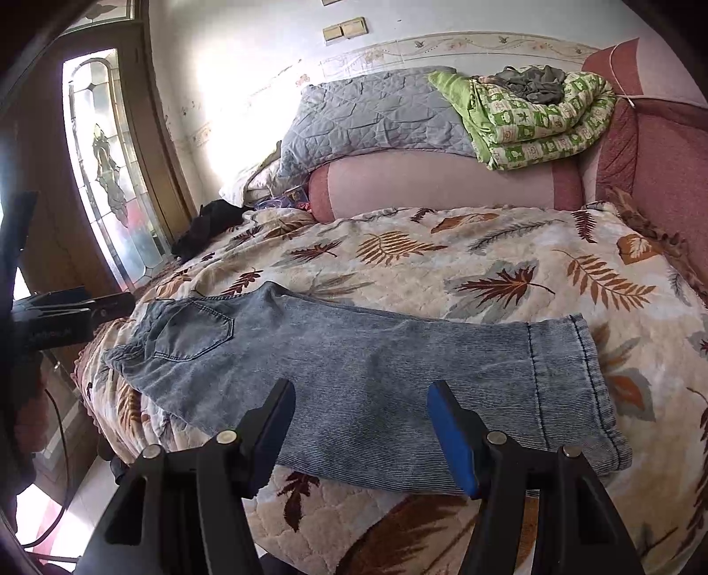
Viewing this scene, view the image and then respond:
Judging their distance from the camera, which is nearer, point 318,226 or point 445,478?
point 445,478

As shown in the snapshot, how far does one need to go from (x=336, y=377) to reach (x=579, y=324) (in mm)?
235

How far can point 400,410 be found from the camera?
20.0cm

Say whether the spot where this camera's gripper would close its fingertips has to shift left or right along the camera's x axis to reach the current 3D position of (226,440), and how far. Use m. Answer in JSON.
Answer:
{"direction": "left", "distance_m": 0.043}

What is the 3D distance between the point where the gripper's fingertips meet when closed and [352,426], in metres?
0.08

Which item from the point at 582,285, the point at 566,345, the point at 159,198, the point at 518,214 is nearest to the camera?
the point at 566,345

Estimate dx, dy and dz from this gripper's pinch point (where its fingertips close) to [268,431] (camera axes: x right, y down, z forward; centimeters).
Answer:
(-3.2, 0.3, -4.8)

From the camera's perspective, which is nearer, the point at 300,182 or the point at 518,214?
the point at 518,214

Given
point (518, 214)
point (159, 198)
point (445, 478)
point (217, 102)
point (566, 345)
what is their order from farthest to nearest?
1. point (159, 198)
2. point (217, 102)
3. point (518, 214)
4. point (566, 345)
5. point (445, 478)

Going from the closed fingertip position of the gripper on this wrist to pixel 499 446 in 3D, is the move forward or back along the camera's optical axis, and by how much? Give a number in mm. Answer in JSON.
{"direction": "back", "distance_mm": 60}

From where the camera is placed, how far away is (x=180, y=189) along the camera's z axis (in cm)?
110.9

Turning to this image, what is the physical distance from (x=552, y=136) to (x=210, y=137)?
4.681 ft

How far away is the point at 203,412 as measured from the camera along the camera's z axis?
0.22m

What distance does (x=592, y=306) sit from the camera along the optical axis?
0.779ft

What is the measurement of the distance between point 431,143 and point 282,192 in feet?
1.61

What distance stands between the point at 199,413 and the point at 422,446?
0.668 ft

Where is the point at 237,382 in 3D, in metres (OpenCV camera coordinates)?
(-0.125, 0.072, 0.253)

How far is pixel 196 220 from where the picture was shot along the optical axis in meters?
0.83

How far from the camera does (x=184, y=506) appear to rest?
0.06 meters

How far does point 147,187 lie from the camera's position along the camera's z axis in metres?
0.93

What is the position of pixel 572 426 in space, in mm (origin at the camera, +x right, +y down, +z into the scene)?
(150, 81, 136)

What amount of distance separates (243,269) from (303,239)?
17.0 centimetres

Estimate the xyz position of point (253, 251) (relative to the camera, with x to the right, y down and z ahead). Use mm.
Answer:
(-259, -148, 617)

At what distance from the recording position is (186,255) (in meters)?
0.79

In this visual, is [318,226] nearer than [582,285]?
No

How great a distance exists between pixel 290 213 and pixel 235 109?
725 millimetres

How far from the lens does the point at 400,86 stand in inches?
22.88
